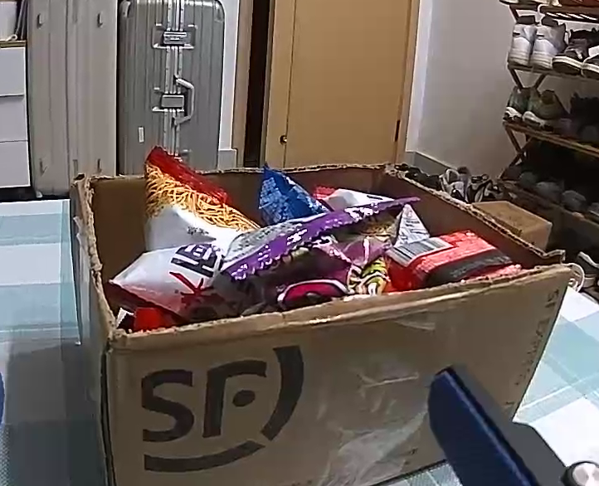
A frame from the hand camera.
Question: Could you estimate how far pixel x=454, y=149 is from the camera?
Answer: around 265.8 centimeters

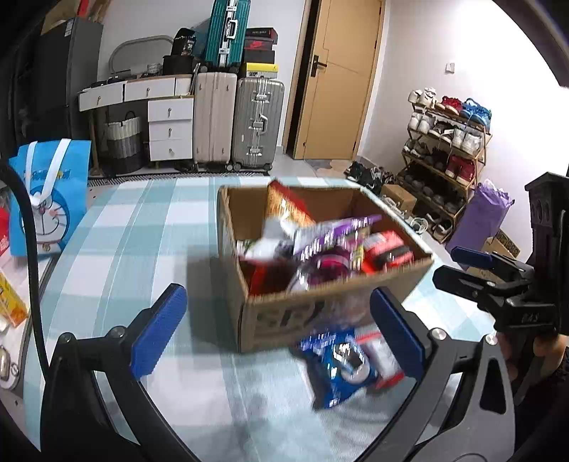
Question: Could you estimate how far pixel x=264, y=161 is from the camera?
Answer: around 202.3 centimeters

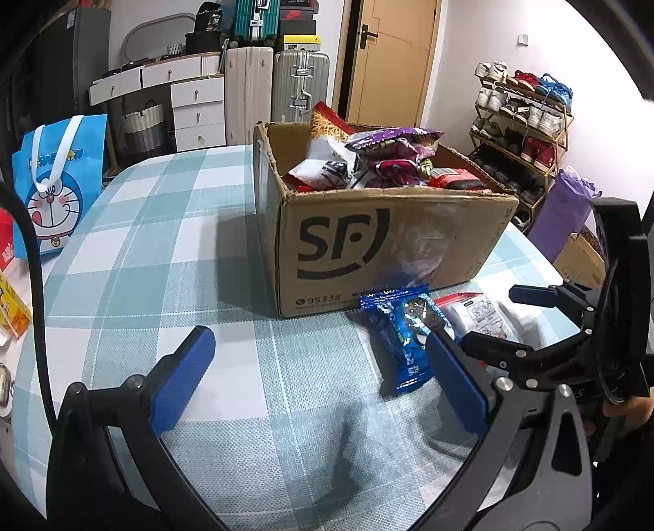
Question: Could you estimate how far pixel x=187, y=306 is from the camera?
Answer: around 22.5 centimeters

